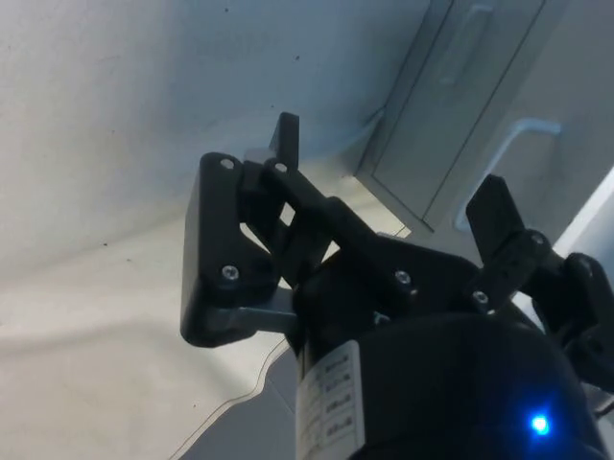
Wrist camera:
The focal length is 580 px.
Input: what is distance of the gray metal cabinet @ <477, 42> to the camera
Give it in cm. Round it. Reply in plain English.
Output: About 48 cm.
